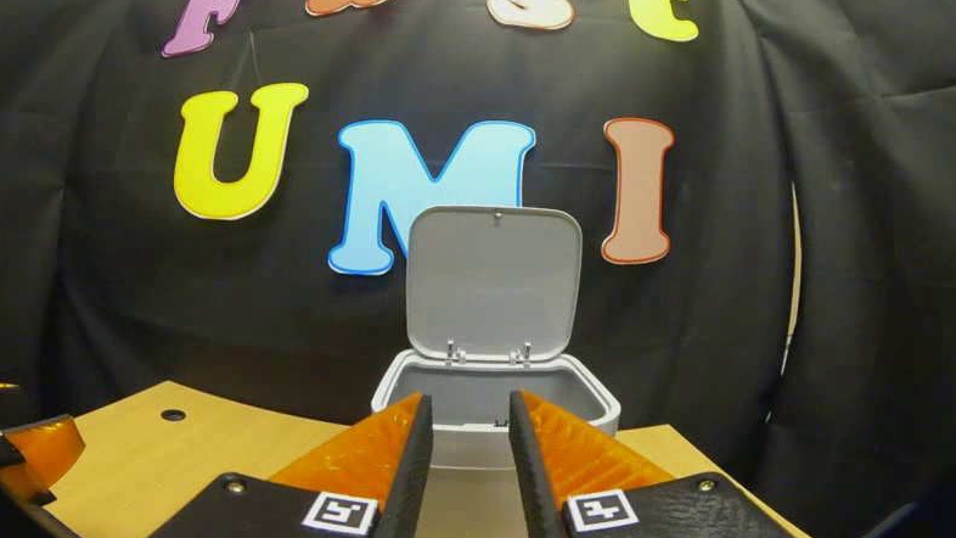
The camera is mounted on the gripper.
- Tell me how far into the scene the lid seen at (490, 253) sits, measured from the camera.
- Approximately 41.2 cm
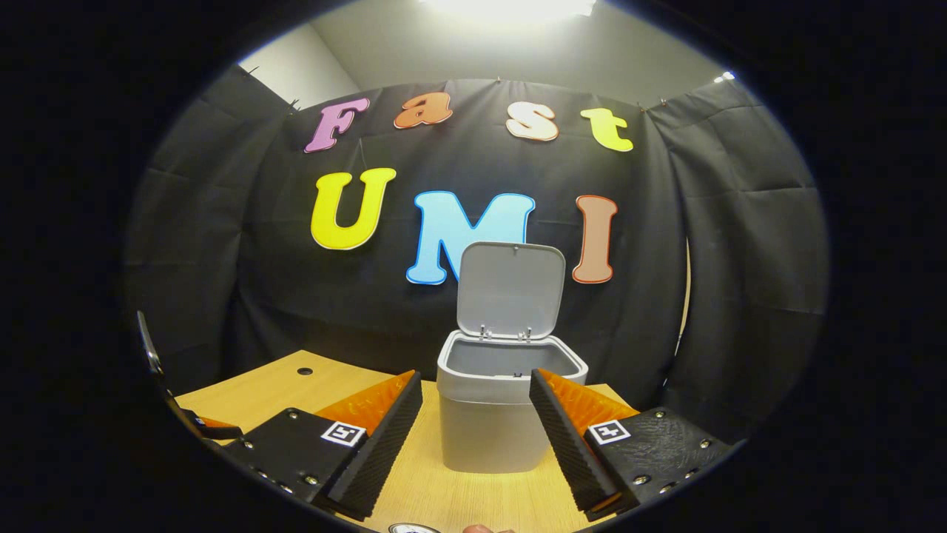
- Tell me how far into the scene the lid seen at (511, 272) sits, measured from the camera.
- Approximately 41.0 cm
